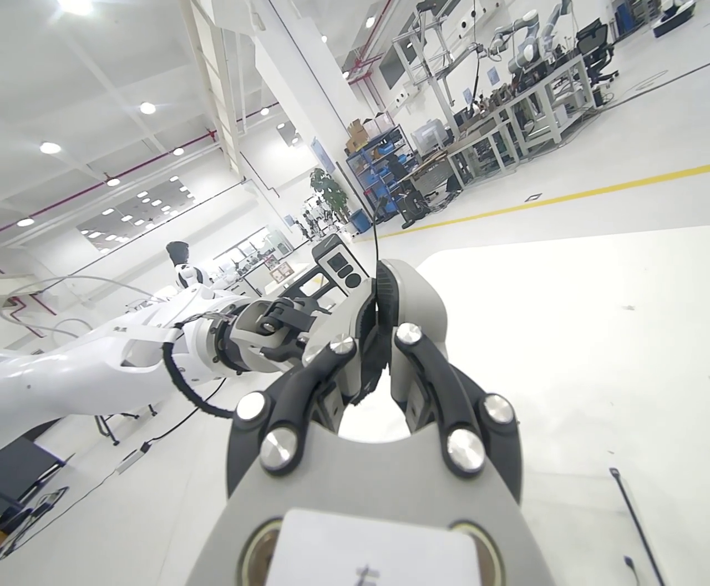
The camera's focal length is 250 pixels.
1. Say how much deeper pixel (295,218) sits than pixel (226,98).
142 cm.
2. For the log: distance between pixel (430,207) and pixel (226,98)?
491 cm.
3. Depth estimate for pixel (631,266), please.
36 cm.
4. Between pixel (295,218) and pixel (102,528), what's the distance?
585 cm.
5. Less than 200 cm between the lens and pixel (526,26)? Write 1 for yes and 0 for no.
0
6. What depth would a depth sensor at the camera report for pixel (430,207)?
408 cm.
